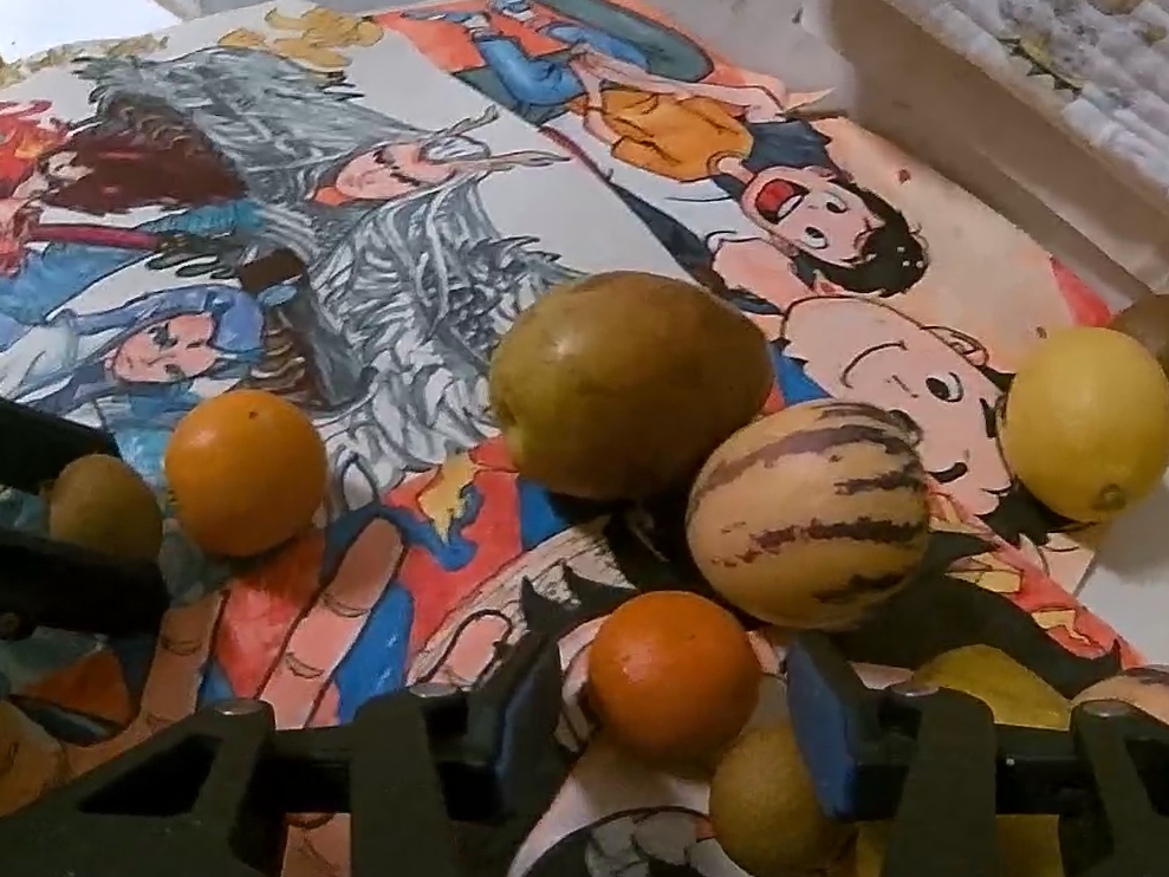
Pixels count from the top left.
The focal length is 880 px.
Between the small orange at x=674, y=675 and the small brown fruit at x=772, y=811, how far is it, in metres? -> They're about 0.031m apart.
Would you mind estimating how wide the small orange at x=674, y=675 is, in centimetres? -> Just about 3.4cm.
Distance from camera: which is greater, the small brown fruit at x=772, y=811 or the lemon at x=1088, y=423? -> I think the lemon.
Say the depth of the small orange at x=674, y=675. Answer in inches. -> About 6.3in from the camera.
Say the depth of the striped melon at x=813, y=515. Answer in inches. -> Somewhere near 6.6in.
